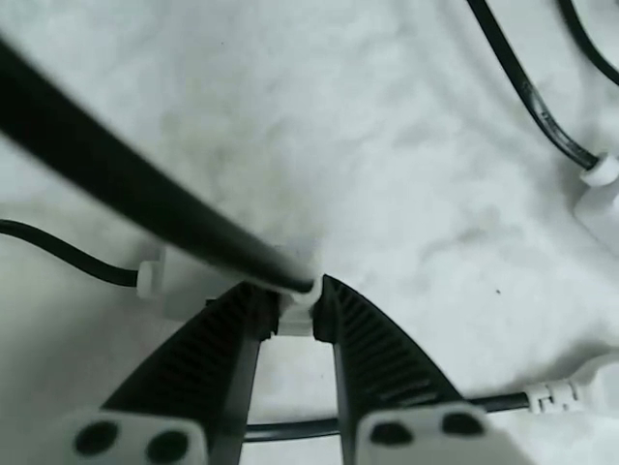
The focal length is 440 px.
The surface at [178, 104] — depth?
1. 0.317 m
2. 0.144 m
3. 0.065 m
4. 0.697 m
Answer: 2
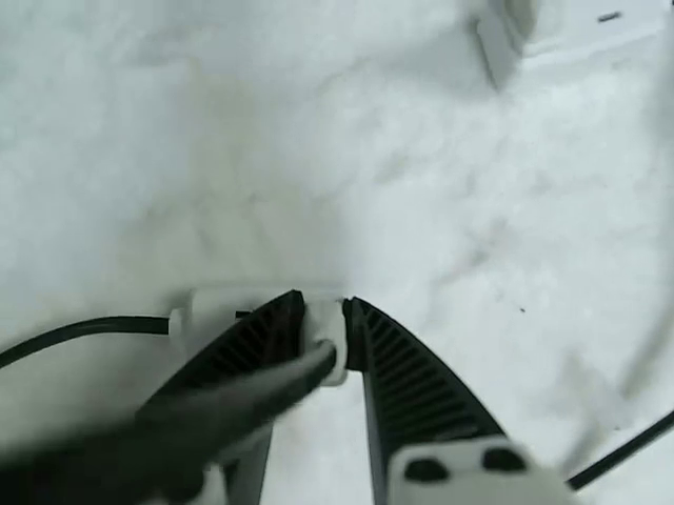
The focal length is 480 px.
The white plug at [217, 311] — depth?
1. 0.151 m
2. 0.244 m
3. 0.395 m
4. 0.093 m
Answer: 1
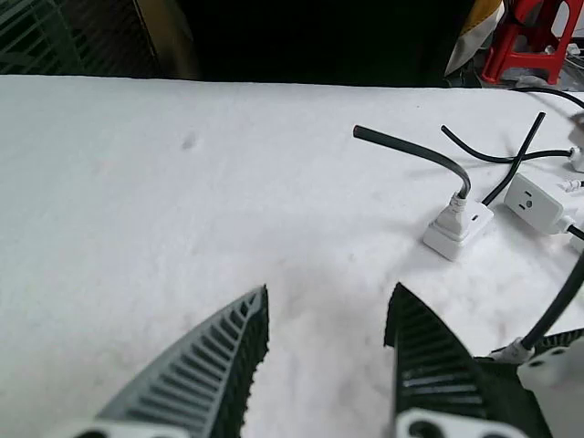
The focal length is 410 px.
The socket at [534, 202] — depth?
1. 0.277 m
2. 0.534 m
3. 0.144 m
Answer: 1
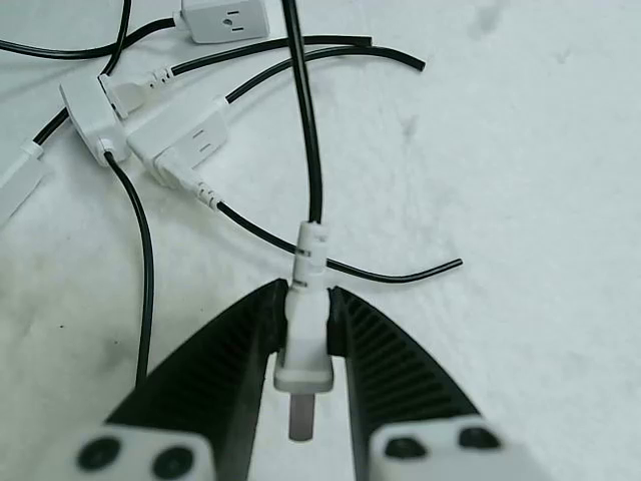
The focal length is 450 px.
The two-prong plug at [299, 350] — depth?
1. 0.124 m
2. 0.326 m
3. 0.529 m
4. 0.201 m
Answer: 1
